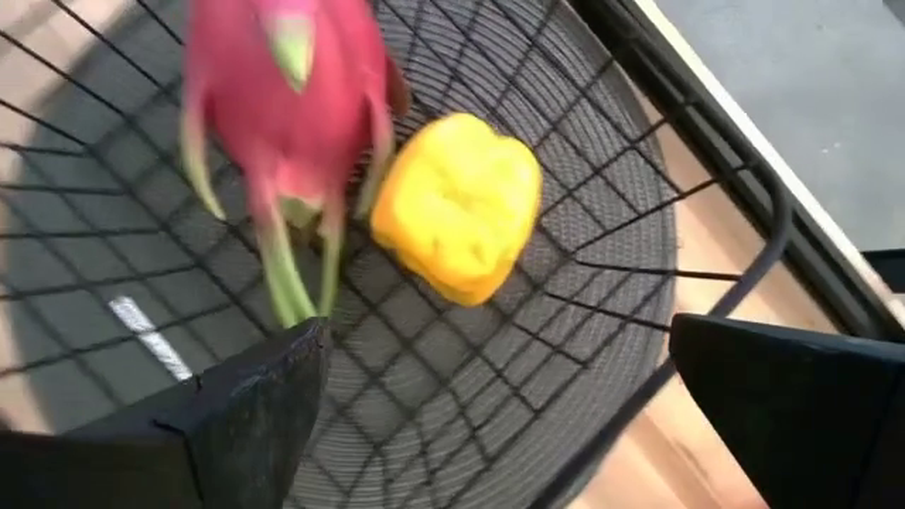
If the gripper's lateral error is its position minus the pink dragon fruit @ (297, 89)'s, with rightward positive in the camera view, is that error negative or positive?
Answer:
positive
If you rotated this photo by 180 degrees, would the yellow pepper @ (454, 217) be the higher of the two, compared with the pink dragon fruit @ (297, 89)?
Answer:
yes
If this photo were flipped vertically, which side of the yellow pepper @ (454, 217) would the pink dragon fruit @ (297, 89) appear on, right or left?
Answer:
left
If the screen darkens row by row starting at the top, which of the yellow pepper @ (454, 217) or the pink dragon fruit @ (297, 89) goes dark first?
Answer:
the pink dragon fruit
